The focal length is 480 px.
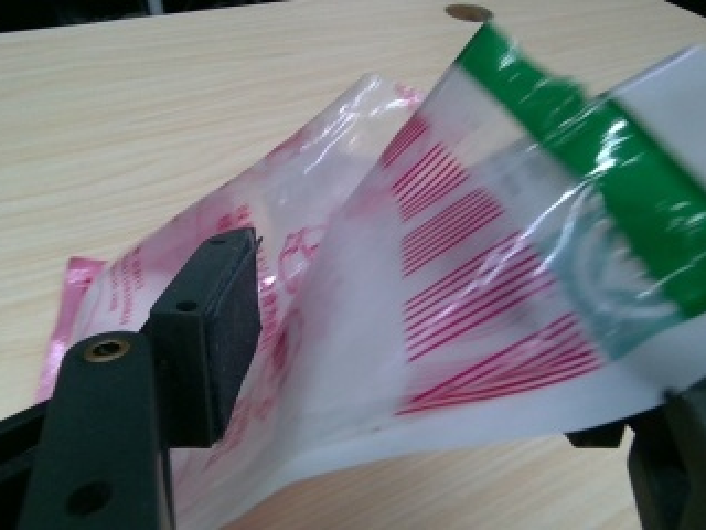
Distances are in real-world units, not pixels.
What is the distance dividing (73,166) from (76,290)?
10.5 centimetres

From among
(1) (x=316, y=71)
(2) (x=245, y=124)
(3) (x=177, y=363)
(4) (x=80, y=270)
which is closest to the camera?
(3) (x=177, y=363)

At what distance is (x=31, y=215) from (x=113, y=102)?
0.388 feet

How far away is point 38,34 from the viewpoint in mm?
397

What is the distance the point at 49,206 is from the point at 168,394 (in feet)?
0.77

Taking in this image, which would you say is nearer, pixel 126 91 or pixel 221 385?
pixel 221 385

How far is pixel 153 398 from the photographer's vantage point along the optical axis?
2.56 inches

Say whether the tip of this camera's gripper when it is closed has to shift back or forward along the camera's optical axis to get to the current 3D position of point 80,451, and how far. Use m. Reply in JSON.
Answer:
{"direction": "back", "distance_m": 0.055}

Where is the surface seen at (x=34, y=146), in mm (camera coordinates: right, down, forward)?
(-199, -74, 293)

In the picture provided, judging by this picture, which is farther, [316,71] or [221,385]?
[316,71]

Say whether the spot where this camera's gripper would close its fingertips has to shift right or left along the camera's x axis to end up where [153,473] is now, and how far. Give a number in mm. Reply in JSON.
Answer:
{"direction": "left", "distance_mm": 31}

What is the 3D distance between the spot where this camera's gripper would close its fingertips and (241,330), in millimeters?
37

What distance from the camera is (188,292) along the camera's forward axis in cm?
8.3

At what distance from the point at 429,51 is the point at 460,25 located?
0.07 metres

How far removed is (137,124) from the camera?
0.32 m

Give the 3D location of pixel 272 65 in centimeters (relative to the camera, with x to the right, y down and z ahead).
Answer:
(-6.5, -16.1, 38.5)

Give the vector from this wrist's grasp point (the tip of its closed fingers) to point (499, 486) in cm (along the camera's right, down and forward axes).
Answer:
(4.6, 8.0, 6.6)

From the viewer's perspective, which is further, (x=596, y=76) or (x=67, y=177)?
(x=596, y=76)

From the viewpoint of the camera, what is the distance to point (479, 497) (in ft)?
0.57

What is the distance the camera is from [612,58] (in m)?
0.44

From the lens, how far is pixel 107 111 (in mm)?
325

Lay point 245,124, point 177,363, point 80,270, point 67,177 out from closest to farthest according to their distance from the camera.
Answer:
point 177,363 < point 80,270 < point 67,177 < point 245,124

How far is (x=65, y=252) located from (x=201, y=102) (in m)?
0.15

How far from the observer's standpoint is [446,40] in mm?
440

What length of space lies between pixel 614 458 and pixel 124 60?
414 millimetres

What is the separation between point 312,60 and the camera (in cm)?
39.6

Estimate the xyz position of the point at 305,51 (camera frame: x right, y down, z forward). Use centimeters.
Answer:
(-4.0, -18.1, 40.5)
